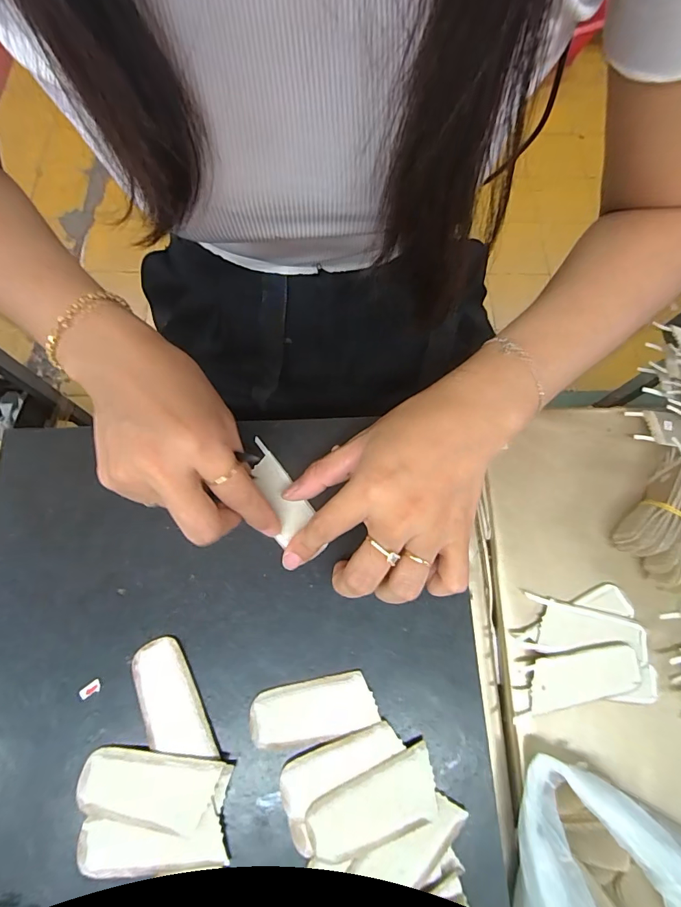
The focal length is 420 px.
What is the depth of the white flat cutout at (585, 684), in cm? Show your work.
Edge pixels: (511, 692), (639, 666)
Physical span ≈ 8.1 cm
Apparent span = √((639 - 511)² + (692 - 666)²) = 131 px
Distance = focal length × physical span / apparent span = 420 × 8.1 / 131 = 26.0 cm
